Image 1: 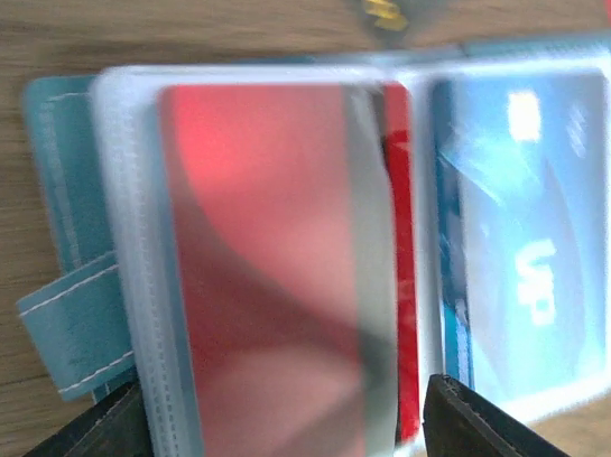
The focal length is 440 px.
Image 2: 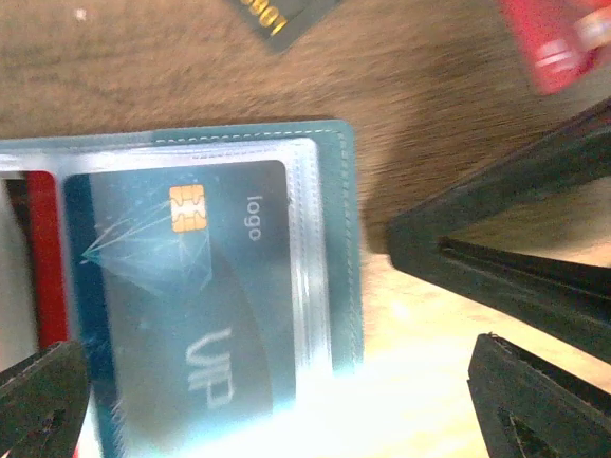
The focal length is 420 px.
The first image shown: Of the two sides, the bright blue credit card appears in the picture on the right.
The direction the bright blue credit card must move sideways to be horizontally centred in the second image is right.
